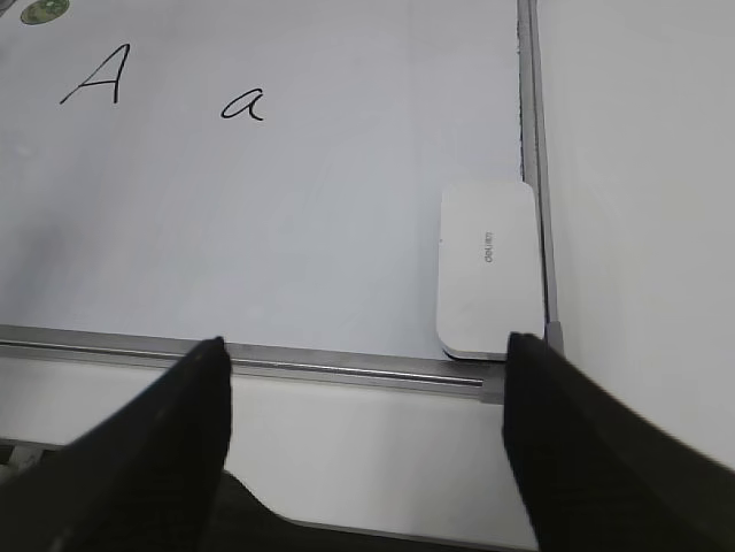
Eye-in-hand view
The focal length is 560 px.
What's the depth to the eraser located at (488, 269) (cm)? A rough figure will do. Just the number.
35
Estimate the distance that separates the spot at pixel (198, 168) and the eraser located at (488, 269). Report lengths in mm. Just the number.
264
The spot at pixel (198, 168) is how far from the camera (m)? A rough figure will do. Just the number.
0.47
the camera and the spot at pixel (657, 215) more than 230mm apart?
Yes
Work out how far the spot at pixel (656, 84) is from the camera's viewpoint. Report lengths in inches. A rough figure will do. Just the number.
19
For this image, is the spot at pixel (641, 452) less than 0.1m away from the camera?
Yes
